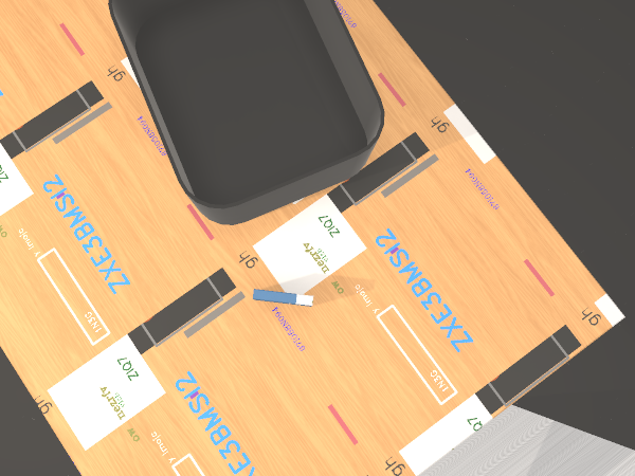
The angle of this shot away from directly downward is 9°.
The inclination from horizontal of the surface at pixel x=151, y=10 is 89°.
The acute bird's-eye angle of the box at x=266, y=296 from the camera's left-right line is 6°.
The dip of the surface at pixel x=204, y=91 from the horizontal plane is 0°.
